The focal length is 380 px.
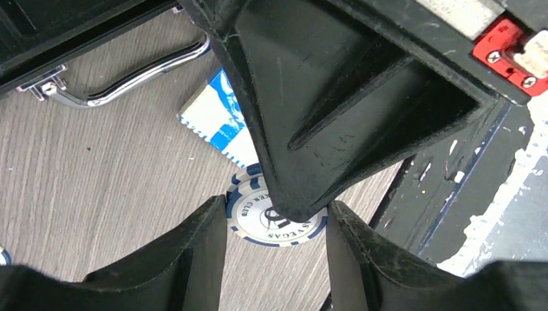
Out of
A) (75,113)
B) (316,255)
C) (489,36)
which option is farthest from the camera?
(316,255)

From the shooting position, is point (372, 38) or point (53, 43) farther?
point (53, 43)

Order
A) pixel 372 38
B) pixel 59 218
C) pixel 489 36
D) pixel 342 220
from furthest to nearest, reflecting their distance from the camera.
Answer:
pixel 59 218
pixel 342 220
pixel 372 38
pixel 489 36

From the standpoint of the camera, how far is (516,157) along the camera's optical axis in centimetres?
35.0

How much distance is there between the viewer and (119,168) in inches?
11.31

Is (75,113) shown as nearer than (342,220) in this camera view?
No

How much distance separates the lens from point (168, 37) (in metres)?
0.257

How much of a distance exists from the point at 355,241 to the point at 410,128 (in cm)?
3.2

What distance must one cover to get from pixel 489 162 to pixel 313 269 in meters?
0.195

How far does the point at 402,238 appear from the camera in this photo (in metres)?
0.366

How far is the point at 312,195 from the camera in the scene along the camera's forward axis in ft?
0.404

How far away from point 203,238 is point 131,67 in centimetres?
19.9

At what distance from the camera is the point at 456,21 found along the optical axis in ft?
0.203

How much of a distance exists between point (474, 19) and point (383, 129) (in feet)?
0.143

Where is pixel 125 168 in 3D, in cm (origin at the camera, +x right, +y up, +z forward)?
(-11.4, -1.0, 28.9)

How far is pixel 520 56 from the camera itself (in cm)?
6.3

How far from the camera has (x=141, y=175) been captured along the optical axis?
0.960 ft

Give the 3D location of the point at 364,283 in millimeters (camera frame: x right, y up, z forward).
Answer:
(17, -24, 69)

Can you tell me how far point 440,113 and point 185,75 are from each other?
213 mm

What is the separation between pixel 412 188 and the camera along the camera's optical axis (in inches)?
13.59

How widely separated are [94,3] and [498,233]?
16.33 inches

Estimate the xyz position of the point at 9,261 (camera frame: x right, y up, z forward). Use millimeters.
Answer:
(-210, -84, 299)

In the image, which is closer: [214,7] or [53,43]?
[214,7]
